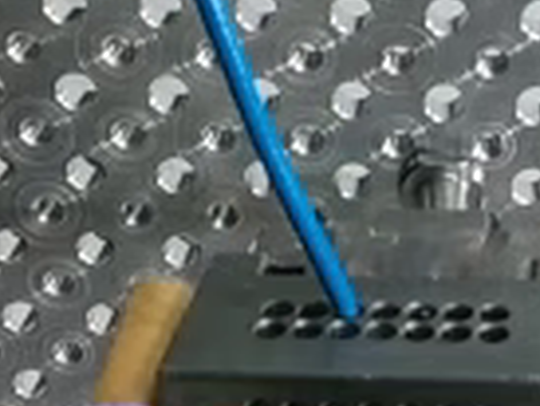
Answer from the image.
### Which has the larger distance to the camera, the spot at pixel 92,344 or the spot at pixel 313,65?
The spot at pixel 92,344.

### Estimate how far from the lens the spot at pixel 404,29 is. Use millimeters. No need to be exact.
246 mm.

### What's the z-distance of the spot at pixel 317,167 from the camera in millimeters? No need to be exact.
265 mm.

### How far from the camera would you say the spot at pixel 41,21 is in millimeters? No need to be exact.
257 mm.

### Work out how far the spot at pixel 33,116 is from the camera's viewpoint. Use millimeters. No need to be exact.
269 mm.

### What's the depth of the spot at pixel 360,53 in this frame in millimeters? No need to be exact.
250 mm.

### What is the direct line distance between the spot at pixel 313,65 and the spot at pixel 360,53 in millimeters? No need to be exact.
11 mm.

